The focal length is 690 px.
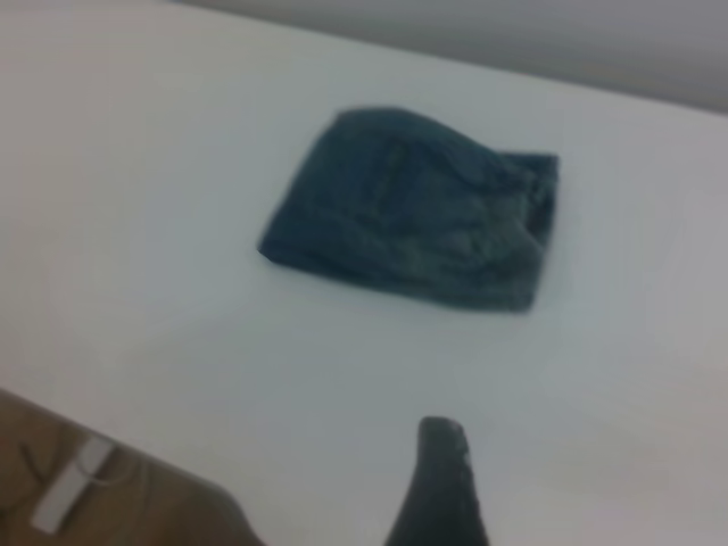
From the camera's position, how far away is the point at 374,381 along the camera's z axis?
578 mm

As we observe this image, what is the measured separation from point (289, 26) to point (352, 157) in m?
0.324

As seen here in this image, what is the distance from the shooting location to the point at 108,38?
3.039 ft

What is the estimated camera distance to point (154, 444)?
1.862 feet

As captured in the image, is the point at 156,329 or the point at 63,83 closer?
the point at 156,329

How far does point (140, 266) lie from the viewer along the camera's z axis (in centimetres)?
68.5

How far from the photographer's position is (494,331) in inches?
23.51

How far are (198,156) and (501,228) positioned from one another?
0.360m

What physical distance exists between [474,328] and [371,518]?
0.184 metres

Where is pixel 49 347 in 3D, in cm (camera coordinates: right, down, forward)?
(-28.1, 6.3, 63.7)

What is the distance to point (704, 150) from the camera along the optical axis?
2.329 ft

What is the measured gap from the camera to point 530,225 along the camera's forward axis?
2.107 feet

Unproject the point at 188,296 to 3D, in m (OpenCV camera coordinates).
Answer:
(-0.161, 0.017, 0.656)

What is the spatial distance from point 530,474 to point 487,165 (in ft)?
0.967

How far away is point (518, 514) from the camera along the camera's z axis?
0.091m

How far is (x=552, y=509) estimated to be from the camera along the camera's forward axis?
0.508m

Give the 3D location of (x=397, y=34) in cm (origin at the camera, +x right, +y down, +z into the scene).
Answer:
(5.2, -32.4, 92.3)

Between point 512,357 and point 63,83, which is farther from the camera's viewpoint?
point 63,83

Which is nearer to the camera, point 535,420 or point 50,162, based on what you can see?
point 535,420

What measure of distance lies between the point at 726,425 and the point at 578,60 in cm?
48.5

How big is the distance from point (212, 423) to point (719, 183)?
53.1 cm
